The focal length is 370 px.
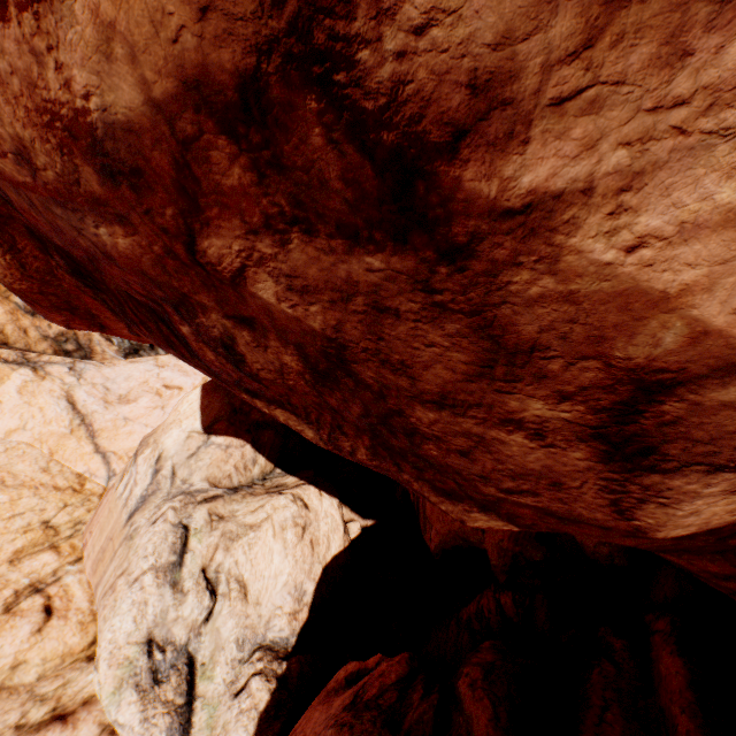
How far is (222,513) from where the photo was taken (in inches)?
401

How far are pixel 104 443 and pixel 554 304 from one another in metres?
17.0

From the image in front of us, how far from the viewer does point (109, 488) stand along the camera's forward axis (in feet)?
38.7

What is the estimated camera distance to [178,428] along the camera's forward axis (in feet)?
36.1

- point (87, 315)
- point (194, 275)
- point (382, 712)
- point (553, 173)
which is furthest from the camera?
point (382, 712)

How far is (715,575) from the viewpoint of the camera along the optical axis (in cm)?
324

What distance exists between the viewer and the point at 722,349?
1240 mm

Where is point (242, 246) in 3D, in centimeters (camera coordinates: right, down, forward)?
(-62, -59, 180)

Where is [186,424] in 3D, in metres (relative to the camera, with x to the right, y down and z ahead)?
(-5.47, 1.72, 11.11)

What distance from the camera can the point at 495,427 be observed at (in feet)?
6.70

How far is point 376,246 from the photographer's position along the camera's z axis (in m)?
1.51

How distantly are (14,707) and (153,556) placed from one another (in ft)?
14.8

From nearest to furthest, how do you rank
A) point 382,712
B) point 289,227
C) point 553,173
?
1. point 553,173
2. point 289,227
3. point 382,712

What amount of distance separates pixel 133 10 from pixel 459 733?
7.81m

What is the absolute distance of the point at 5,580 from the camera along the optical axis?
10297 millimetres

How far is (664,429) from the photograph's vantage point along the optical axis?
162 centimetres

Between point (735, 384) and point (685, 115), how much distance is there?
951 millimetres

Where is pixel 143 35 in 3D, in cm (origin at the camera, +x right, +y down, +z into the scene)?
(-69, -103, 113)

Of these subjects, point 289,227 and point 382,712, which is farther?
point 382,712

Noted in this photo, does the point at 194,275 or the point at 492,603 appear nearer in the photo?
the point at 194,275

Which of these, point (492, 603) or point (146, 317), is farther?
point (492, 603)

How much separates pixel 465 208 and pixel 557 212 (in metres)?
0.28

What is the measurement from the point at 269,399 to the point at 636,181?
343 cm
